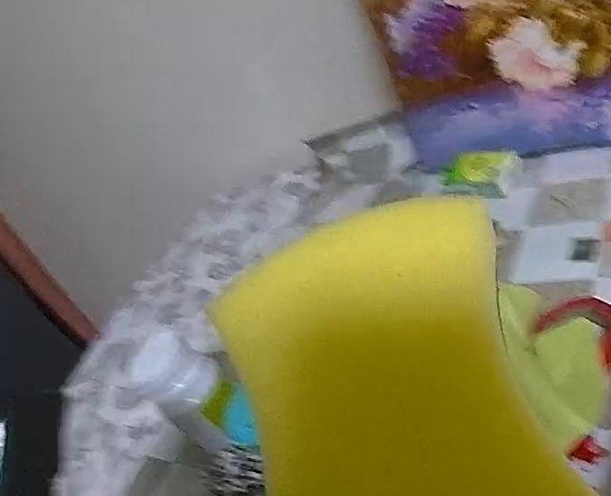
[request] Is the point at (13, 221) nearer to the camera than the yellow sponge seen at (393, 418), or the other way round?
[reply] yellow sponge seen at (393, 418)
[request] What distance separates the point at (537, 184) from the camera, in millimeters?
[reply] 475
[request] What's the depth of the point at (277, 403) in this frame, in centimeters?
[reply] 11.5
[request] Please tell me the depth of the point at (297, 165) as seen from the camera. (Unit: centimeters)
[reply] 85.3
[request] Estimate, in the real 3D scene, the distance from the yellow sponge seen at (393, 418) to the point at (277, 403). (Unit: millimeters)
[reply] 26
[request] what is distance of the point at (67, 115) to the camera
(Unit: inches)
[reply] 42.0
